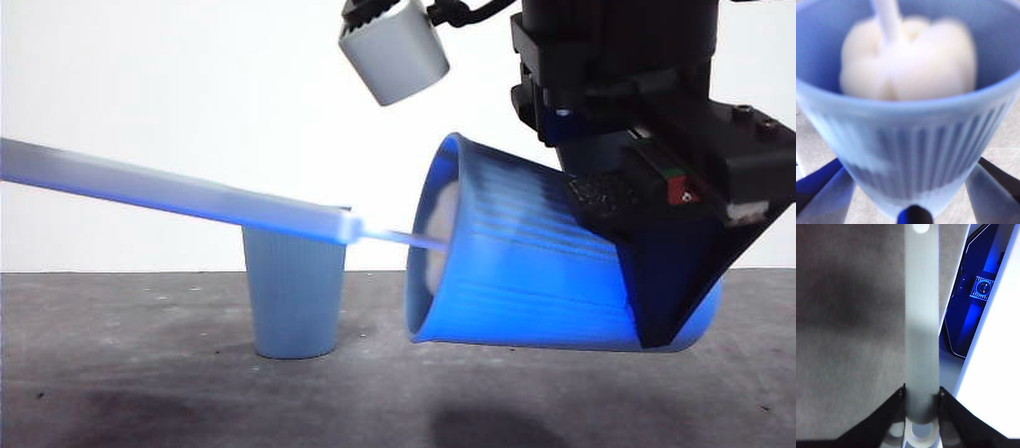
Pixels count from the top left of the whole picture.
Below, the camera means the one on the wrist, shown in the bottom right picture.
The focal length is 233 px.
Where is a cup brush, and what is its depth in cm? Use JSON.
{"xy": [922, 327], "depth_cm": 11.5}
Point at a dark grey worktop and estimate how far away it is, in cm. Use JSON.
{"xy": [820, 327], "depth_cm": 24.8}
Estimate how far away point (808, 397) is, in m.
0.266
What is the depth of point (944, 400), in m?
0.111
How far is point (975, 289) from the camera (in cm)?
86.2
